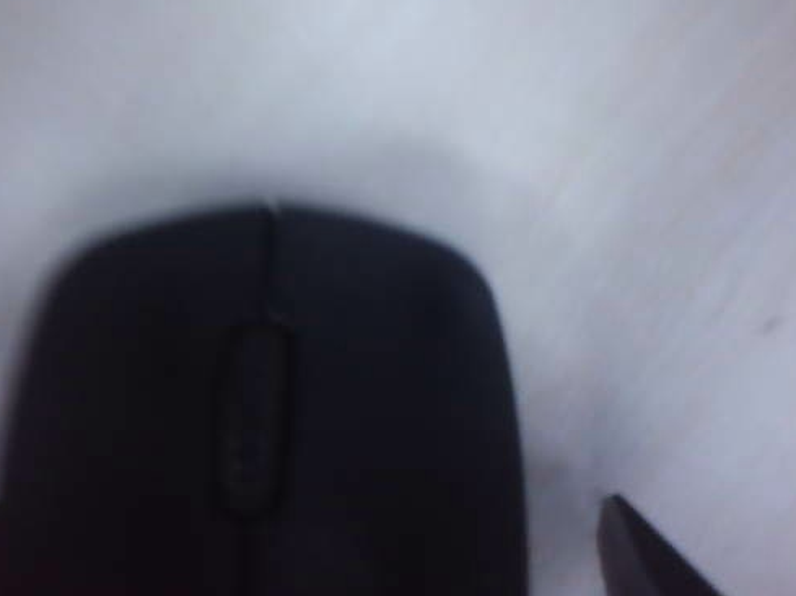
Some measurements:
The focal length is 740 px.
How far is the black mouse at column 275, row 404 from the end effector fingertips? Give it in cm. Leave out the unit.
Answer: 1.5
